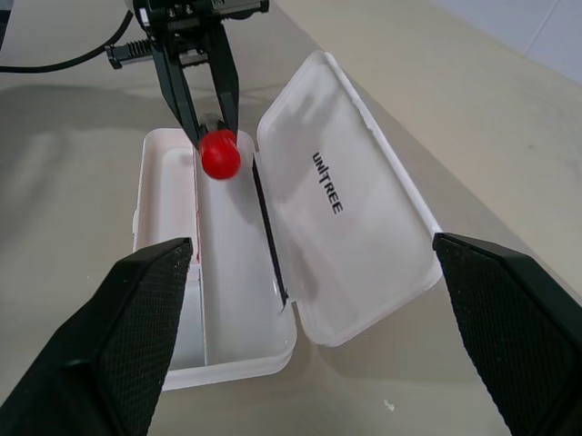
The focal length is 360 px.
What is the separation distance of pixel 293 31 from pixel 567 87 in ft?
1.29

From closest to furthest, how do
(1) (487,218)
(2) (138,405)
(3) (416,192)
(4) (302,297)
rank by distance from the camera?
(2) (138,405) < (3) (416,192) < (4) (302,297) < (1) (487,218)

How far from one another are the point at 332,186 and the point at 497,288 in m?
0.14

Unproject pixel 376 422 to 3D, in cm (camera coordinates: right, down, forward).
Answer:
(4.5, 10.3, 17.8)

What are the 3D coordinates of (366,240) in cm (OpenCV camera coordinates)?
(3.9, 1.1, 17.3)

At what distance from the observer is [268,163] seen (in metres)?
0.27

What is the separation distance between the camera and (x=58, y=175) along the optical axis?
0.27 meters

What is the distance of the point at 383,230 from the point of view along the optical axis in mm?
166

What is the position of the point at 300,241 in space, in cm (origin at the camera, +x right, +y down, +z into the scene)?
(0.9, 1.4, 21.9)

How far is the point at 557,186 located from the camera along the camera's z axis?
0.34m

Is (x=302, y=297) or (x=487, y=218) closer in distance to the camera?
(x=302, y=297)

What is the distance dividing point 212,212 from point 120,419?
0.20m

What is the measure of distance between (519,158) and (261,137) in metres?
0.27

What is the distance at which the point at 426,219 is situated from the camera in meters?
0.15

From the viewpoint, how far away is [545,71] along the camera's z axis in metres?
0.53

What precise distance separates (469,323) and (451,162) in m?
0.30

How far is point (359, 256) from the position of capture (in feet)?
0.57

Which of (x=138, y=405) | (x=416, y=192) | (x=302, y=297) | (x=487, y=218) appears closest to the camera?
(x=138, y=405)

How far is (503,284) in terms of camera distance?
0.234 feet

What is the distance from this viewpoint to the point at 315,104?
0.773 ft

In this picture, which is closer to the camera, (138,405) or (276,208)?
(138,405)

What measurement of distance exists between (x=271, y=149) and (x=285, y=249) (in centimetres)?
8.4
